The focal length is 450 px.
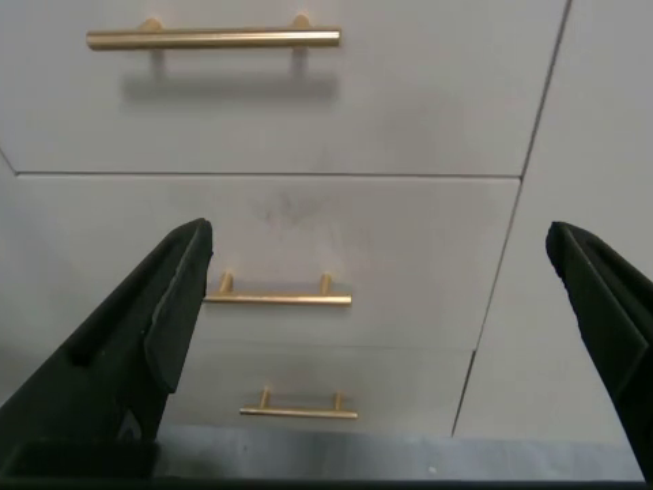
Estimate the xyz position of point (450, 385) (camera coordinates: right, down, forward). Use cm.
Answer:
(17.7, 20.0, 62.3)

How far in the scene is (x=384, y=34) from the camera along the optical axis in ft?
0.965

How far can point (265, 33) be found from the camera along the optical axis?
0.279 meters

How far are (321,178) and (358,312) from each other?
0.188 meters

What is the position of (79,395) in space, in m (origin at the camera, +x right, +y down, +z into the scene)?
(-0.039, 0.024, 0.071)

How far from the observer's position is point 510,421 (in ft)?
2.206

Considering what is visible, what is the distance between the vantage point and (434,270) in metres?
0.459

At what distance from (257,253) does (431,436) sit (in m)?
0.486

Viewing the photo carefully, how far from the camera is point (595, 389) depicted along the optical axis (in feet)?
1.966

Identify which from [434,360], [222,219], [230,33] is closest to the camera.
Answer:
[230,33]

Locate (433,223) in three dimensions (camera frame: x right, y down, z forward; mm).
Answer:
(101, -20, 414)

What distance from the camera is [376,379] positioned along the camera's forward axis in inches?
23.91

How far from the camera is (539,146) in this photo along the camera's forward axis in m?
0.351

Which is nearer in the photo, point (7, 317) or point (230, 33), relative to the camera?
point (230, 33)

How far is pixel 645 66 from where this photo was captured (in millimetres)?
299

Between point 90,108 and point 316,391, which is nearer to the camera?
point 90,108

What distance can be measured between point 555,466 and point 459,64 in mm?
658

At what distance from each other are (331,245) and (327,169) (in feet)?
0.301

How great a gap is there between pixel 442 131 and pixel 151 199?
260mm

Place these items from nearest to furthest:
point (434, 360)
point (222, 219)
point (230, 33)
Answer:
1. point (230, 33)
2. point (222, 219)
3. point (434, 360)

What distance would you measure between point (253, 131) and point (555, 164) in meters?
0.252

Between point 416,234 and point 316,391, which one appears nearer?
point 416,234

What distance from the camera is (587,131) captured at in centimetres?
34.0
